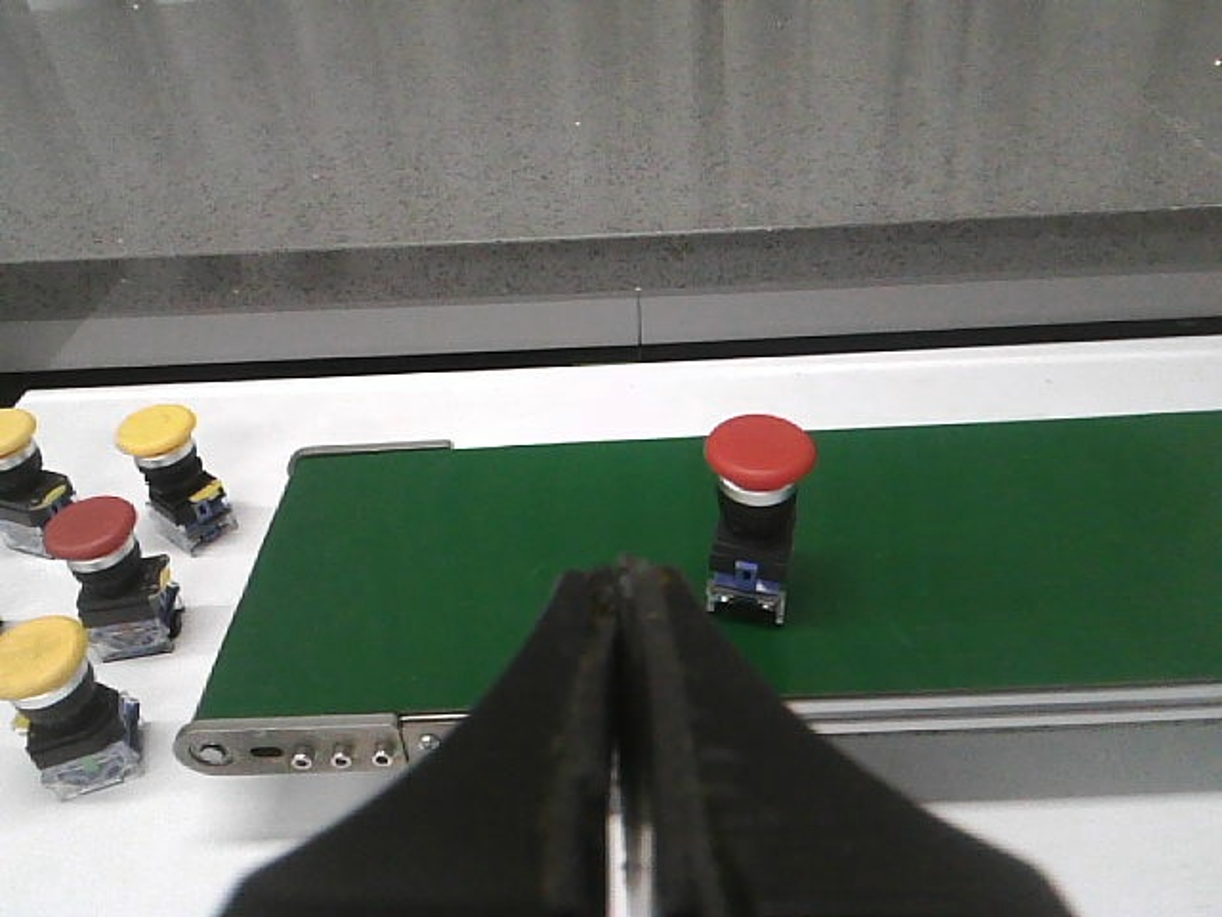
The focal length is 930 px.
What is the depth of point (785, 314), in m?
0.61
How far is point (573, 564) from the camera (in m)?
0.39
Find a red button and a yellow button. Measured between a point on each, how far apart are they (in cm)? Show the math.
Red button: at (757, 449), depth ~ 33.3 cm
Yellow button: at (44, 648), depth ~ 35.9 cm
Difference across the image ~ 27.8 cm
Depth difference = 35.9 - 33.3 = 2.6 cm
Total distance = sqrt(difference across the image**2 + depth difference**2) = sqrt(27.8**2 + 2.6**2) = 27.9 cm
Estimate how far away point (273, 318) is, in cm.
60.5
